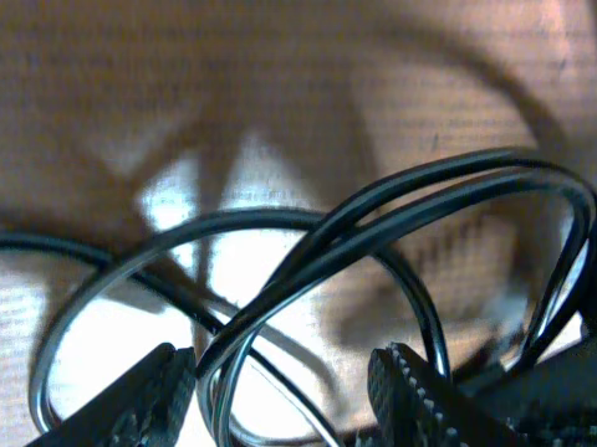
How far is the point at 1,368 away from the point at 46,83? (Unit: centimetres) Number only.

7.2

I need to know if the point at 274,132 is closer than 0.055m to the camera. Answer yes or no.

no

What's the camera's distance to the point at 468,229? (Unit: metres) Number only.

0.125

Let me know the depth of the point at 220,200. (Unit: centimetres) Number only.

9.4

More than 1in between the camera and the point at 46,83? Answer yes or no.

yes

